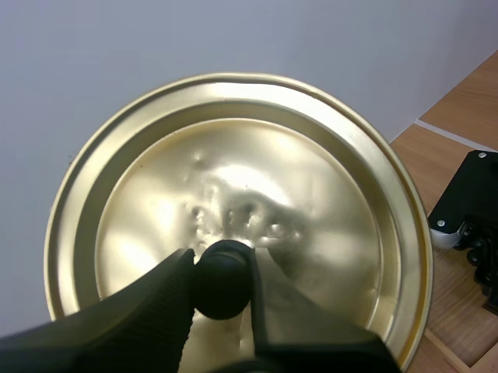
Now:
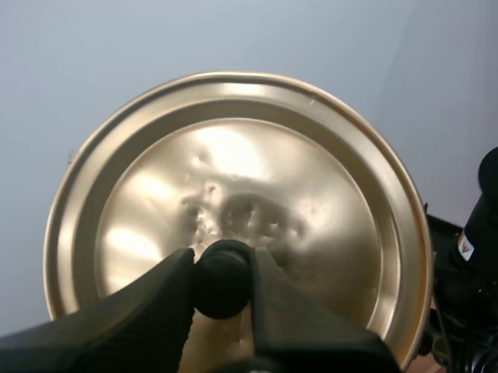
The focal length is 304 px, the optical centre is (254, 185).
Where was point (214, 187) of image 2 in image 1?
moved
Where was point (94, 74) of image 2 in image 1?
out of view
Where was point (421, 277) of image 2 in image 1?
moved
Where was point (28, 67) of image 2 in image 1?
out of view
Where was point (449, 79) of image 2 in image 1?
out of view
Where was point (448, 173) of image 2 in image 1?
[414, 46]
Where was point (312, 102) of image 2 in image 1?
moved
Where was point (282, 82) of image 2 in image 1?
moved
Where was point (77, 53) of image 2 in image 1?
out of view
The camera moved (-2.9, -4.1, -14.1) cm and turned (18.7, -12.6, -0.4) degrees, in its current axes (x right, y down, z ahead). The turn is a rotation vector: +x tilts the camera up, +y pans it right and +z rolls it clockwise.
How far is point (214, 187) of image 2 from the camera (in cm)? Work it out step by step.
Same point in image 1: it moved, so can't triangulate
Depth ≈ 14.5 cm
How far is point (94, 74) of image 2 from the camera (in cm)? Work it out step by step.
Same point in image 1: out of view, so can't triangulate
Depth ≈ 36.2 cm
